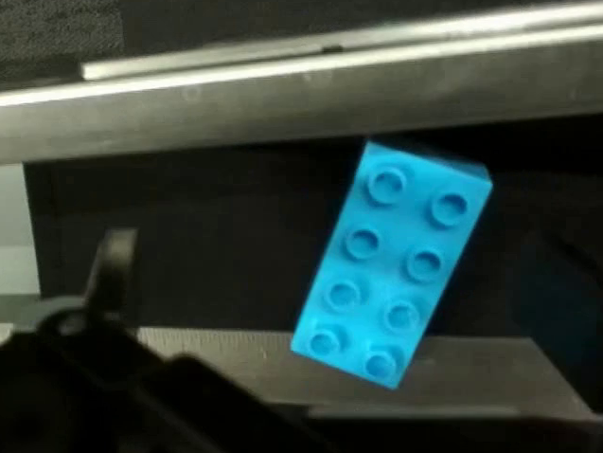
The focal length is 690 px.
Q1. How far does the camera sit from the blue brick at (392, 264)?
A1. 19 cm

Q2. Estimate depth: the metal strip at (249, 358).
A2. 24 cm

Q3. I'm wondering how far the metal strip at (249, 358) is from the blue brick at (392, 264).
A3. 7 cm

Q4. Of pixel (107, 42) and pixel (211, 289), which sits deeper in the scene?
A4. pixel (107, 42)

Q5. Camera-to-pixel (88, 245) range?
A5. 23 cm

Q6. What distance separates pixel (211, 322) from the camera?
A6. 24 cm

